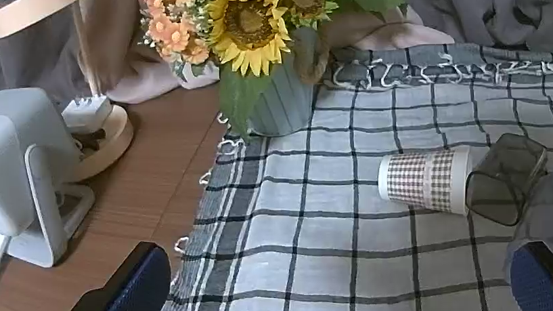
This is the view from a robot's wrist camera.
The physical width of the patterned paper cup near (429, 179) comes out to 5.8 cm.
